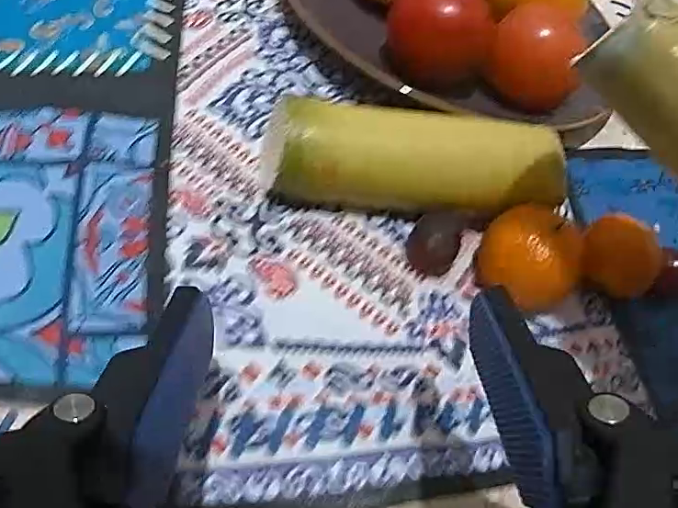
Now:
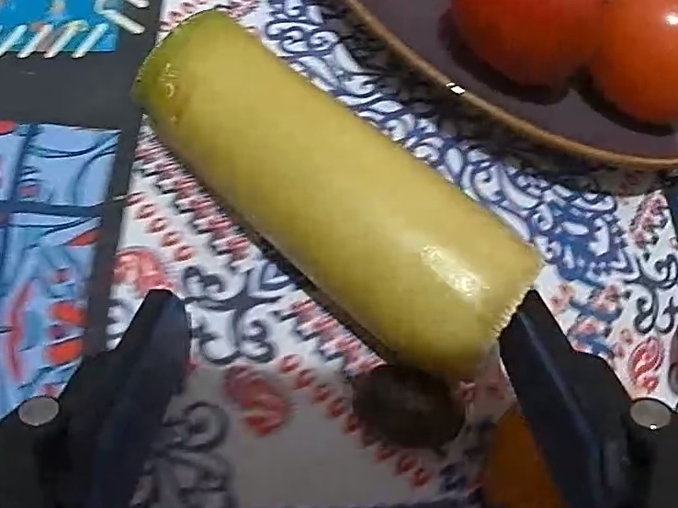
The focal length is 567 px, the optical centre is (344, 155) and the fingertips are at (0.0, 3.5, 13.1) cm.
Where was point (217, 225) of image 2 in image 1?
[236, 176]
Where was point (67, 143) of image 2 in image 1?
[122, 125]
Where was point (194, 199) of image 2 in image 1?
[218, 162]
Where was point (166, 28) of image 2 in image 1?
[185, 55]
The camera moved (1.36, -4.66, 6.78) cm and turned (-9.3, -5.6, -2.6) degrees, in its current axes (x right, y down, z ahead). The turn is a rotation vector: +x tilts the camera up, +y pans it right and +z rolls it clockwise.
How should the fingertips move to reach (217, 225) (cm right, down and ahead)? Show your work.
In image 1: (236, 176)
Lens distortion: small
Without the rotation = (236, 176) rotated by (9.3, 5.6, 2.6) degrees = (293, 80)
Disparity in y = 80 - 225 = -145 px
Pixels from centre = 80 - 155 = -75 px
Depth = (focal length * move down - pixels from centre * move ahead) / disparity = (567 * (-4.66) - (-75) * 6.78) / (-145) = (-2642.22 - (-508.5)) / (-145) = -2133.72 / (-145) = 14.7 cm
Right of the camera = (x - centre x) * depth / focal length = (217 - 344) * 14.7 / 567 = -3.3 cm
Down from the camera = (y - centre y) * depth / focal length = (225 - 155) * 14.7 / 567 = 1.8 cm
From the fingertips = (right, down, depth) - fingertips = (-3.3, 1.8, 14.7) - (0.0, 3.5, 13.1) = (-3.3, -1.7, 1.6) cm
Between the fingers? no
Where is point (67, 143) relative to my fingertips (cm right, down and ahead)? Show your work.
In image 1: (122, 125)
Lens distortion: large, but it mostly cancels out here
Without the rotation = (122, 125) rotated by (9.3, 5.6, 2.6) degrees = (183, 25)
Disparity in y = 25 - 143 = -118 px
Pixels from centre = 25 - 155 = -130 px
Depth = (focal length * move down - pixels from centre * move ahead) / disparity = (567 * (-4.66) - (-130) * 6.78) / (-118) = (-2642.22 - (-881.4)) / (-118) = -1760.82 / (-118) = 14.9 cm
Right of the camera ~ -8.0 cm
Down from the camera ~ -0.3 cm
From the fingertips = (right, down, depth) - fingertips = (-8.0, -0.3, 14.9) - (0.0, 3.5, 13.1) = (-8.0, -3.8, 1.8) cm
Between the fingers? no
